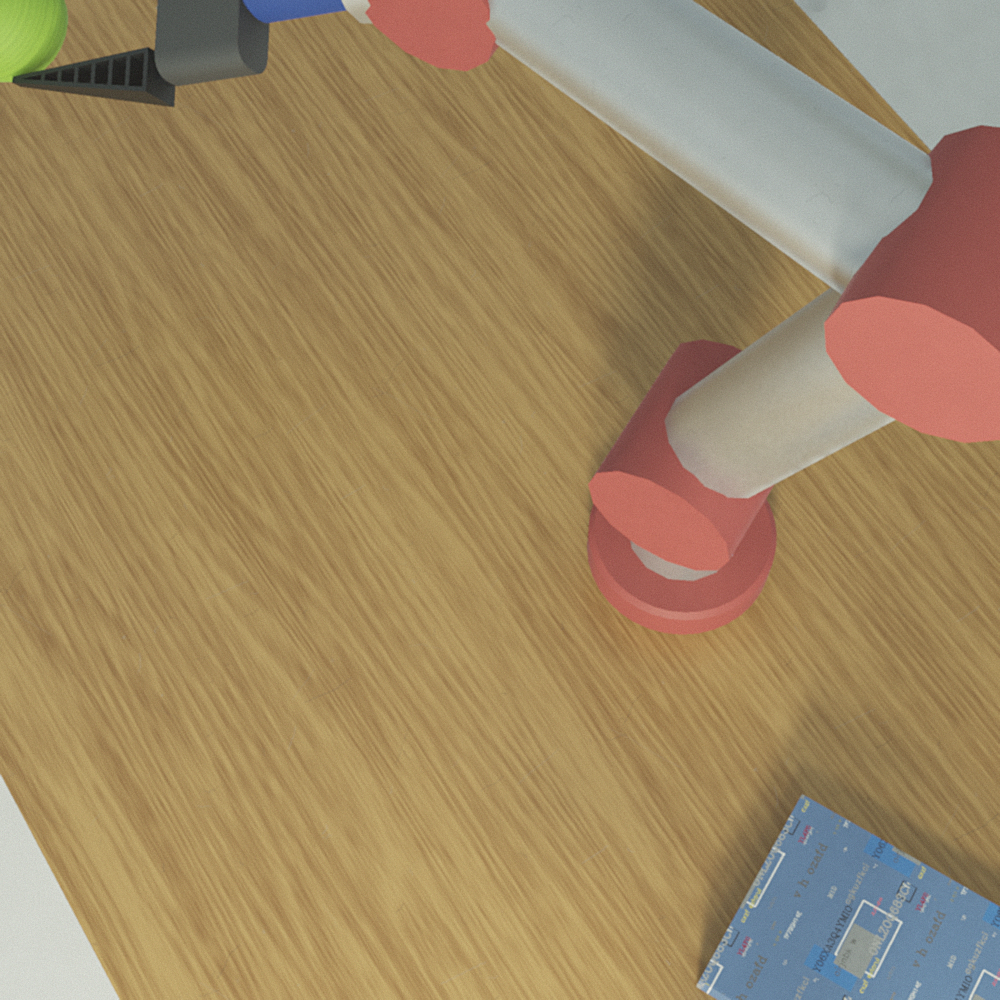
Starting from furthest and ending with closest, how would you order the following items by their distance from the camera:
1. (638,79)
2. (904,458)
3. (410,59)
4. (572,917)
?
(410,59)
(904,458)
(572,917)
(638,79)

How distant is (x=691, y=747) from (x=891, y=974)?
192 mm

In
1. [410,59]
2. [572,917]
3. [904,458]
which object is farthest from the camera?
[410,59]

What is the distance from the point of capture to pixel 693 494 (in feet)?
3.347

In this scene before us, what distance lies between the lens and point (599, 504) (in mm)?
1089

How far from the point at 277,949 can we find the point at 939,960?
0.415 meters

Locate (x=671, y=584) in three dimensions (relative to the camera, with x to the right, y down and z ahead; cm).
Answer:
(11.6, 5.7, 116.7)

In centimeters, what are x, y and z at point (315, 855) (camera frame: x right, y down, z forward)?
(-12.0, 23.2, 112.6)

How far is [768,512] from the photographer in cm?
119.0

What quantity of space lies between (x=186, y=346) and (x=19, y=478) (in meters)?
0.156

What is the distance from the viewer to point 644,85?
2.806 ft

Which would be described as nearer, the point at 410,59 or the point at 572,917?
the point at 572,917

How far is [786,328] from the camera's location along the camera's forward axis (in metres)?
0.903

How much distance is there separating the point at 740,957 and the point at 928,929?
12.0 cm

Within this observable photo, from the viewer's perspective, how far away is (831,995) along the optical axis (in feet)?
3.486

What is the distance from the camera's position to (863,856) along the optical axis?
109.9cm

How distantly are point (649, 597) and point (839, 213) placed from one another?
422 millimetres

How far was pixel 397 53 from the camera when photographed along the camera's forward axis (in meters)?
1.406

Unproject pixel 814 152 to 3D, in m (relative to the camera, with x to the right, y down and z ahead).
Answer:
(0.146, -0.162, 0.804)

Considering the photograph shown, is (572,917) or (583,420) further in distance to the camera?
(583,420)

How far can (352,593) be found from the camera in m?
1.204

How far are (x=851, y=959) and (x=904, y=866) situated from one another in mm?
70

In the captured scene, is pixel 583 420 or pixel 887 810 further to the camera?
pixel 583 420
